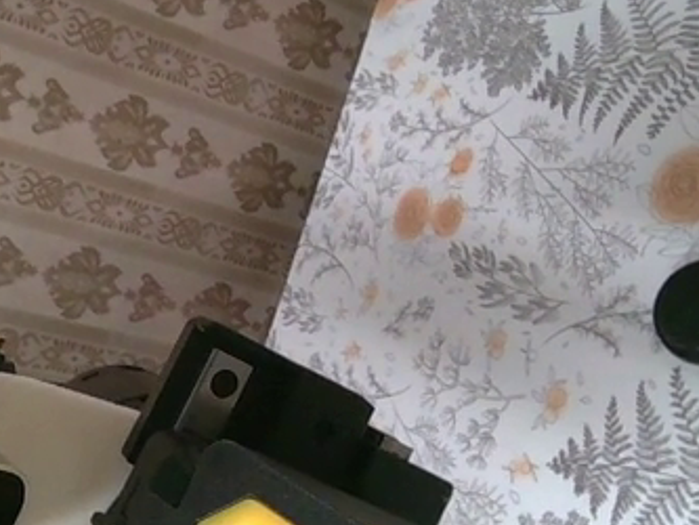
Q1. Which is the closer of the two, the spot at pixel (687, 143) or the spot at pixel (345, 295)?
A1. the spot at pixel (687, 143)

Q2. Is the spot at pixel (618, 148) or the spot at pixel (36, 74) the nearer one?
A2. the spot at pixel (618, 148)

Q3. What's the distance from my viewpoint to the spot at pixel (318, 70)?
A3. 796 mm

